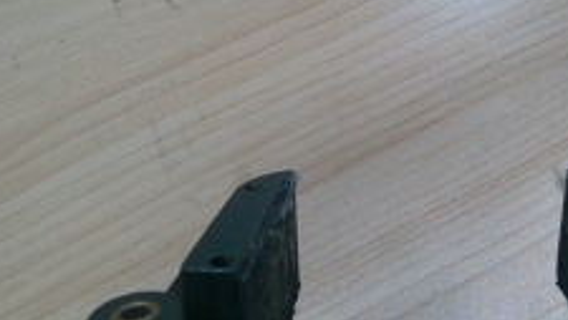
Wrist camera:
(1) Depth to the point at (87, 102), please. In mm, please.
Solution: 211mm
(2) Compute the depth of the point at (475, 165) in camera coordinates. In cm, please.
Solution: 15.5cm
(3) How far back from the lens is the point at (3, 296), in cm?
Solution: 17.1cm
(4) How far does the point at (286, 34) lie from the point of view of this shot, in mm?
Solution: 207mm
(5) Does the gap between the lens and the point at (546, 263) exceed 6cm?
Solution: yes
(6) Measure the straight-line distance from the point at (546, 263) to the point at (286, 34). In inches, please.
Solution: 4.9in
